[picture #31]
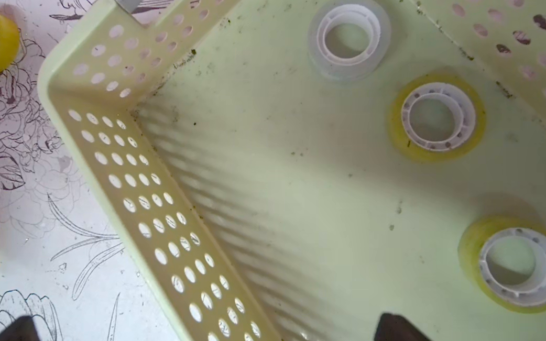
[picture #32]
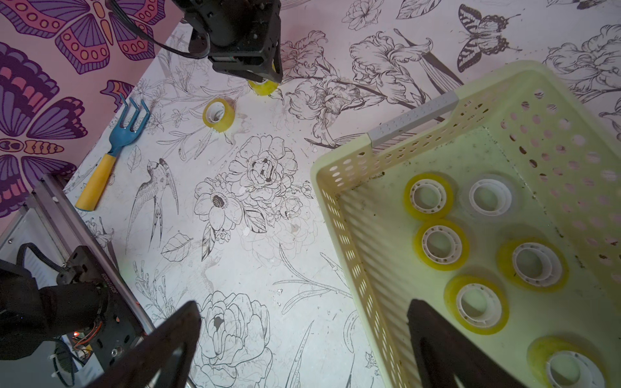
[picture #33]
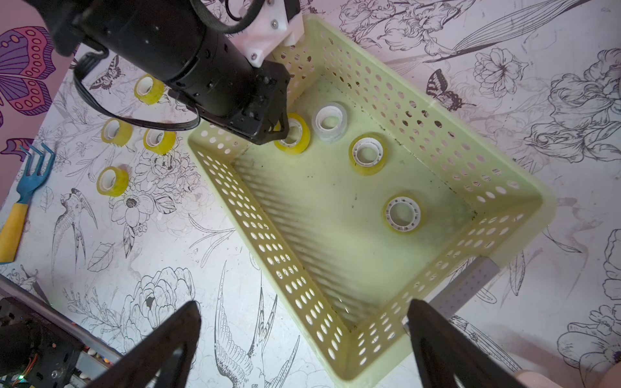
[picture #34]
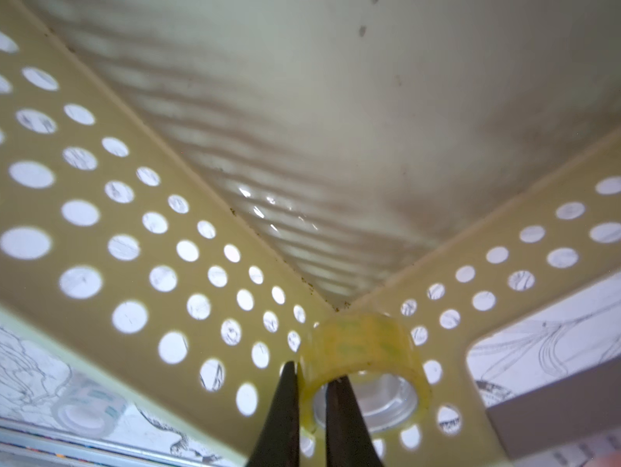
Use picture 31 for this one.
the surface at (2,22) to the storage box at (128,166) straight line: 19 cm
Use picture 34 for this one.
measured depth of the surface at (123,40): 10 cm
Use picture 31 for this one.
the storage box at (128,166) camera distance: 20 cm
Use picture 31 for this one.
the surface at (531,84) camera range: 21 cm
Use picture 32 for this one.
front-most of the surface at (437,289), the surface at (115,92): The surface at (437,289)
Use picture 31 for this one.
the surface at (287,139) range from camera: 24 cm
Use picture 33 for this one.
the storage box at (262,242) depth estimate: 24 cm
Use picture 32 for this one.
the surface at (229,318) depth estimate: 28 cm
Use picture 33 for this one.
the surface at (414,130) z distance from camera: 24 cm
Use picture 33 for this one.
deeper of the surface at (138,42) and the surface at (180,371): The surface at (138,42)
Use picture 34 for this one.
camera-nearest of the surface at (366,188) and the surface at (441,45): The surface at (441,45)
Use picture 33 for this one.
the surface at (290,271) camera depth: 24 cm
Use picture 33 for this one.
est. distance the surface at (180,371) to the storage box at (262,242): 15 cm
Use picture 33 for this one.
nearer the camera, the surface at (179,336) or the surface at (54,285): The surface at (179,336)
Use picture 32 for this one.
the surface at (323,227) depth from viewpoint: 28 cm
